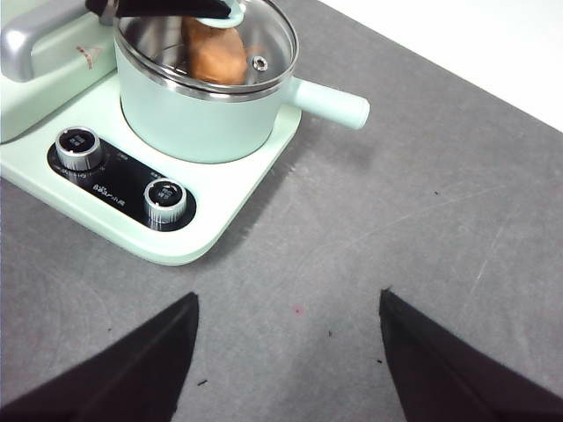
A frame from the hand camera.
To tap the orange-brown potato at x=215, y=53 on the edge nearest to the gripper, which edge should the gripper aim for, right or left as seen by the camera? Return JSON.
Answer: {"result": "right"}
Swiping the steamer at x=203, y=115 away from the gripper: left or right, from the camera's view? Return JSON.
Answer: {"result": "left"}
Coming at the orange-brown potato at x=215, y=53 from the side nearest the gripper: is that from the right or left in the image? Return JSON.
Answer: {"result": "right"}
